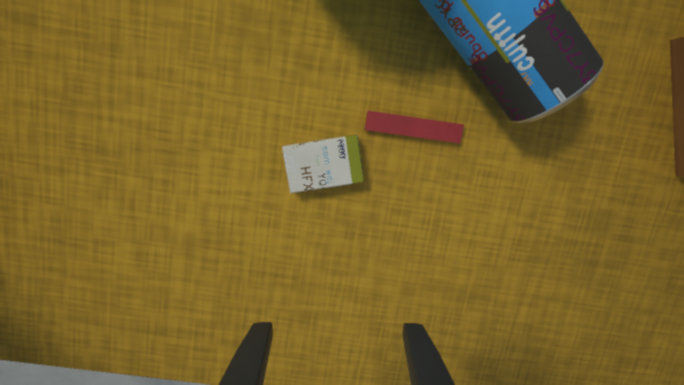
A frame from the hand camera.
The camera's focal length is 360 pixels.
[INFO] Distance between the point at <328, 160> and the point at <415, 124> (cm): 7.5
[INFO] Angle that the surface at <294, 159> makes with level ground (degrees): 0
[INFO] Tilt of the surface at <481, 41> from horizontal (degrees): 55
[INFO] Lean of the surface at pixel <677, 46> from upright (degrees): 0
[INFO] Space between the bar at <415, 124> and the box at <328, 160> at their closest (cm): 0.8
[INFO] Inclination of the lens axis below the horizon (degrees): 79
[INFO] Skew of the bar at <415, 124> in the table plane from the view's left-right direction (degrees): 8
